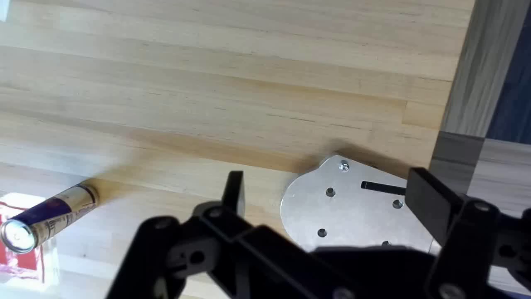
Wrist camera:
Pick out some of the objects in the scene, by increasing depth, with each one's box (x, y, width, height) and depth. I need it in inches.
- purple and beige can: [0, 184, 99, 69], 16.1 in
- silver metal plate: [281, 155, 152, 97], 18.4 in
- red clear plastic package: [0, 193, 59, 105], 23.5 in

